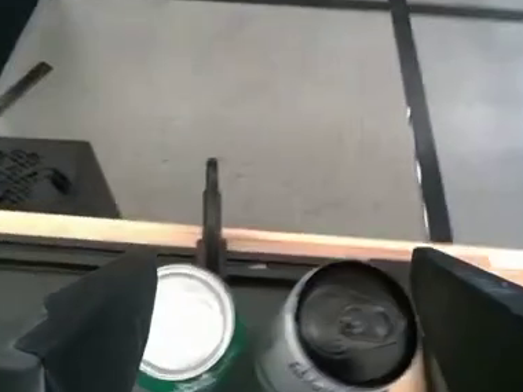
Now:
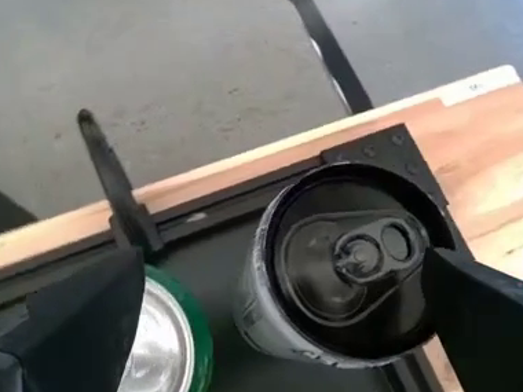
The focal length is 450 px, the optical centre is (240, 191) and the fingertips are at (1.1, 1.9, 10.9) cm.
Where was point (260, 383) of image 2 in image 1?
out of view
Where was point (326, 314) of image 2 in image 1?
[325, 348]
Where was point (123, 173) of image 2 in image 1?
[220, 213]
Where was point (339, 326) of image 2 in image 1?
[331, 358]
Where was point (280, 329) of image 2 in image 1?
[289, 350]
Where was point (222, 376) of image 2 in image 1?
out of view
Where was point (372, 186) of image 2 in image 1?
[381, 286]
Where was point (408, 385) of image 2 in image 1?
out of view
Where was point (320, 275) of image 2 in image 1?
[325, 324]
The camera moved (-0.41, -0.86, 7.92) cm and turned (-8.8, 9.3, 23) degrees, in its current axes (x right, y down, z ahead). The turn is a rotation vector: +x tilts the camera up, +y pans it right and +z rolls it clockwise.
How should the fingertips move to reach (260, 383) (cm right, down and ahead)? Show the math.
In image 1: out of view, so can't triangulate
Estimated depth ≈ 25.4 cm
Right of the camera = (x - centre x) × depth / focal length = (260 - 240) × 25.4 / 450 = 1.1 cm
Down from the camera = (y - centre y) × depth / focal length = (383 - 191) × 25.4 / 450 = 10.8 cm
Offset = (right, down, depth) - fingertips = (1.1, 10.8, 25.4) - (1.1, 1.9, 10.9) = (0.0, 8.9, 14.5) cm
Between the fingers? no
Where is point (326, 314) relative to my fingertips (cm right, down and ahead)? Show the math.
In image 1: (325, 348)
Lens distortion: small
With the camera's turn undone = (325, 348) rotated by (8.8, -9.3, -23) degrees = (289, 244)
Shift in y = 244 - 314 = -70 px
Pixels from centre = 244 - 191 = 53 px
Depth = (focal length × move down - pixels from centre × move ahead) / shift = (450 × (-0.86) - 53 × 7.92) / (-70) = (-387 - 419.76) / (-70) = -806.76 / (-70) = 11.5 cm
Right of the camera = (x - centre x) × depth / focal length = (326 - 240) × 11.5 / 450 = 2.2 cm
Down from the camera = (y - centre y) × depth / focal length = (314 - 191) × 11.5 / 450 = 3.1 cm
Offset = (right, down, depth) - fingertips = (2.2, 3.1, 11.5) - (1.1, 1.9, 10.9) = (1.1, 1.2, 0.6) cm
Between the fingers? maybe
